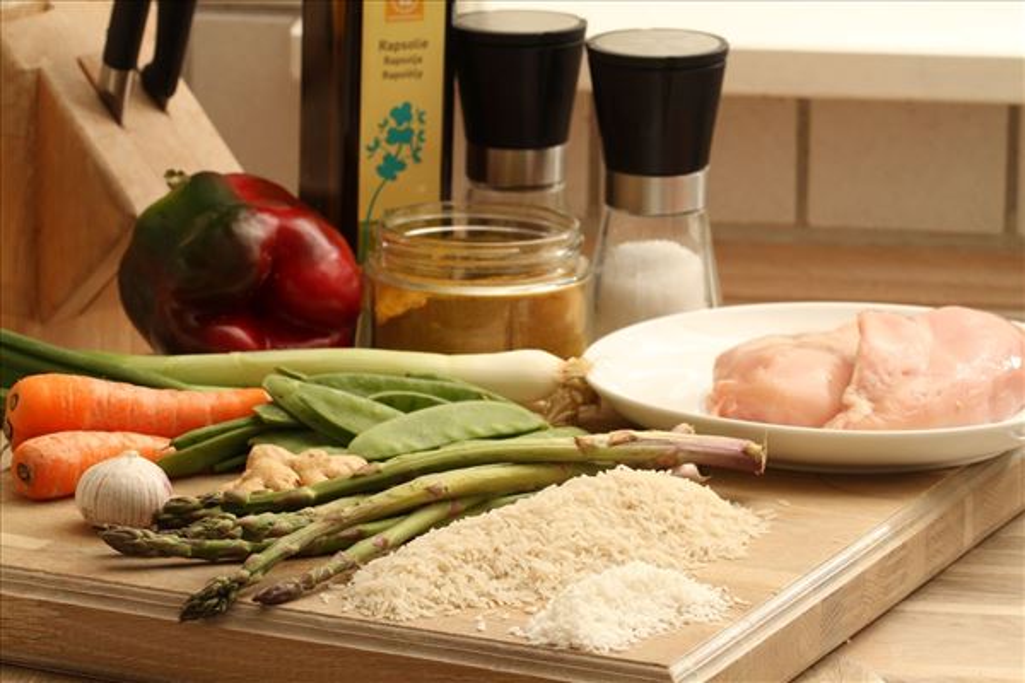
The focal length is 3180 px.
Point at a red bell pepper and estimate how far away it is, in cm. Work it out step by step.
Pixel: (238, 270)
Edge pixels: (125, 253), (359, 287)
Size in the image = sqrt((359 - 125)^2 + (287 - 253)^2) = 236 px
Real size: about 9.6 cm
Depth = focal length * real size / size in the image = 3180 * 9.6 / 236 = 129.4 cm
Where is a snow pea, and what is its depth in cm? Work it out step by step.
Pixel: (445, 427)
Edge pixels: (349, 444), (538, 415)
Size in the image = sqrt((538 - 349)^2 + (444 - 415)^2) = 191 px
Real size: about 7.0 cm
Depth = focal length * real size / size in the image = 3180 * 7.0 / 191 = 116.5 cm
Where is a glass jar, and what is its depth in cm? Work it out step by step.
Pixel: (477, 280)
Edge pixels: (366, 279), (588, 282)
Size in the image = sqrt((588 - 366)^2 + (282 - 279)^2) = 222 px
Real size: about 8.8 cm
Depth = focal length * real size / size in the image = 3180 * 8.8 / 222 = 126.1 cm
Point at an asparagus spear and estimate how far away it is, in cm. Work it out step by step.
Pixel: (496, 451)
Edge pixels: (168, 502), (757, 446)
Size in the image = sqrt((757 - 168)^2 + (502 - 446)^2) = 592 px
Real size: about 21.1 cm
Depth = focal length * real size / size in the image = 3180 * 21.1 / 592 = 113.3 cm
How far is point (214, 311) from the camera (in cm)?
129.1
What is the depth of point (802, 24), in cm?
156.6
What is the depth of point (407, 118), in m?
1.335
